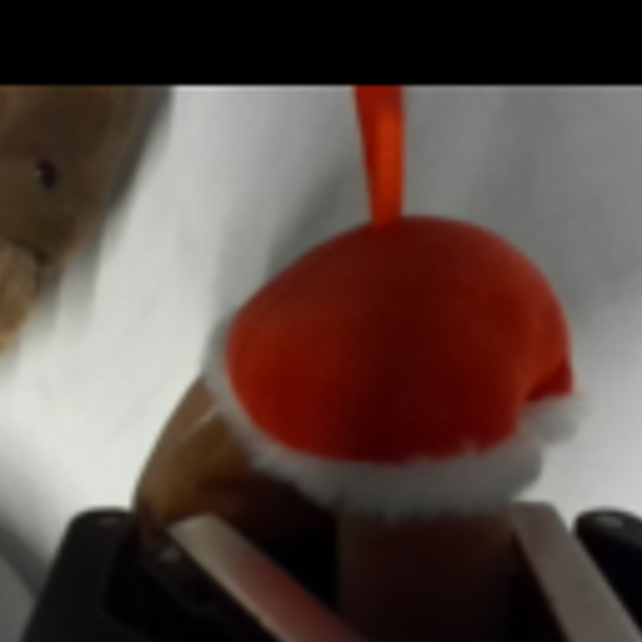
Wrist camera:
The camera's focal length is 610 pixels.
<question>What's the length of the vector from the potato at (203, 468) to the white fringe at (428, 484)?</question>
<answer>0.044 m</answer>
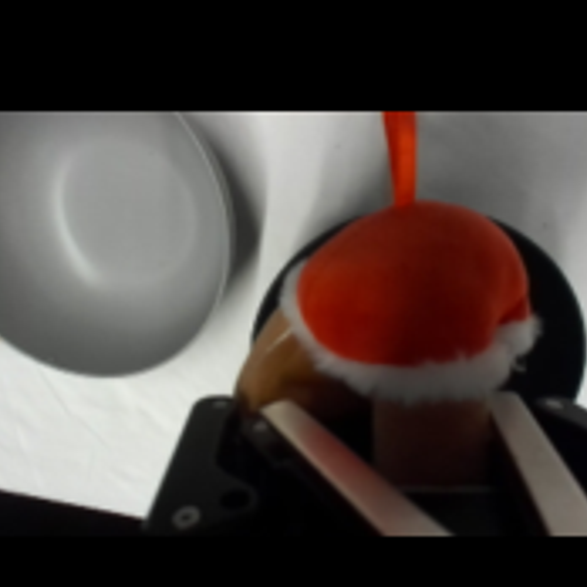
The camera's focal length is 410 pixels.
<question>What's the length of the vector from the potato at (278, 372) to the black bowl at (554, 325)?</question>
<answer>0.157 m</answer>
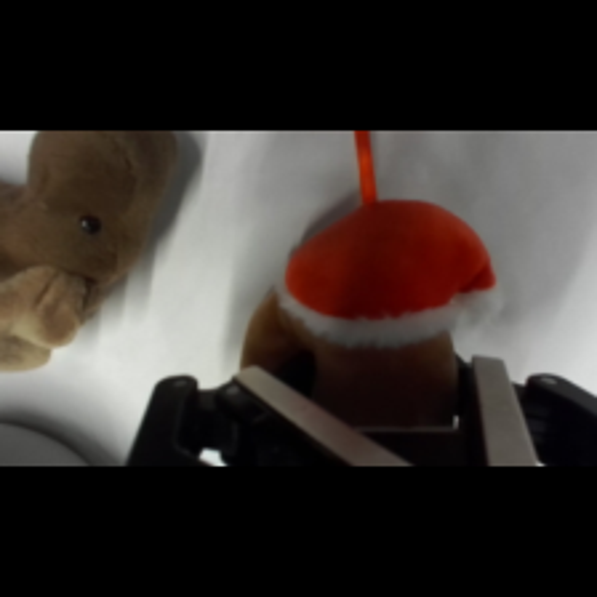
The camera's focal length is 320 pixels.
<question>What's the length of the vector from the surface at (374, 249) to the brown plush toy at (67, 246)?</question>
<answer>0.111 m</answer>
